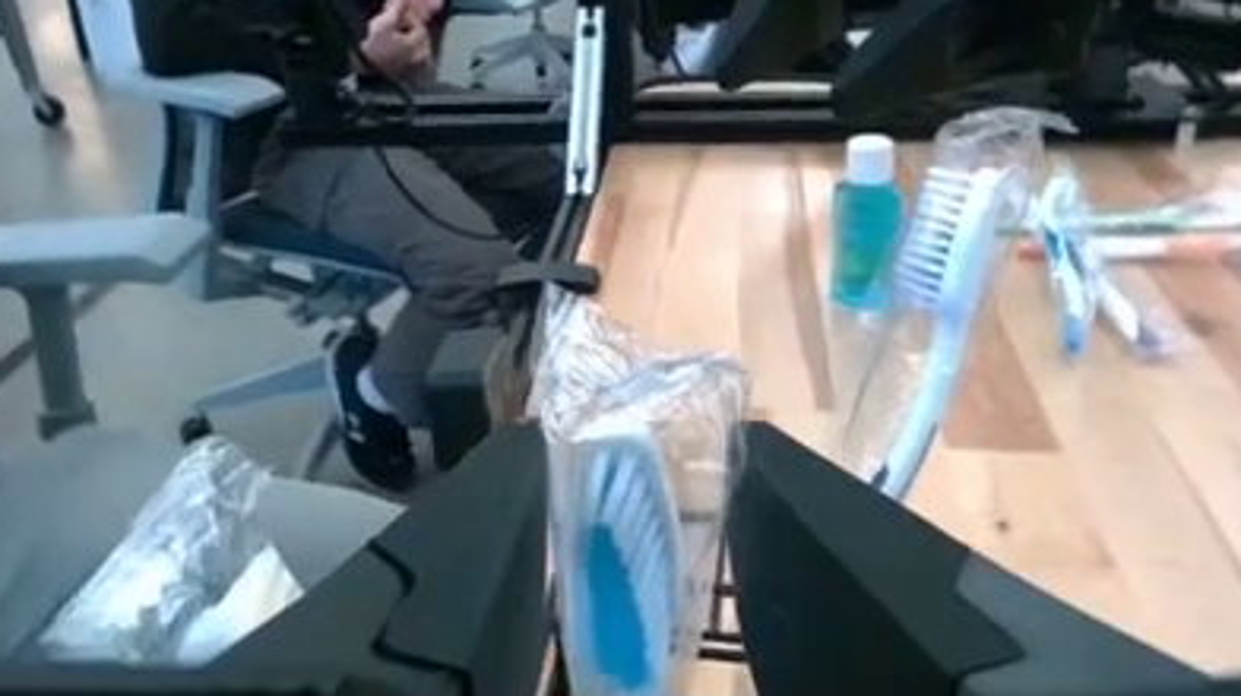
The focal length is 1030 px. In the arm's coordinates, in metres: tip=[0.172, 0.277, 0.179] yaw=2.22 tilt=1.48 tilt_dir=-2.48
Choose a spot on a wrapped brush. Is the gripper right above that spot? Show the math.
Wrapped brush: at (615, 552)
Spot straight below the gripper: below the picture
Offset right in the picture ≈ -0.003 m
Offset up in the picture ≈ -0.011 m, ignoring height (the point only appears above the landing spot because of the viewpoint)
Picture right, in the arm's axes = (cos(yaw), sin(yaw)) = (cos(2.22), sin(2.22)) = (-0.605, 0.797)
Picture up, in the arm's axes = (-sin(yaw), cos(yaw)) = (-0.797, -0.605)
Move = offset right × picture right + offset up × picture up = -0.003 × (-0.605, 0.797) + (-0.011) × (-0.797, -0.605) = (0.011, 0.004) m
New position = tip + move = (0.172, 0.277) + (0.011, 0.004) = (0.183, 0.281) m
Distance to move = √(0.011² + 0.004²) = 0.012 m
Lined up (within 0.02 m)? 0.012 < 0.02, so yes
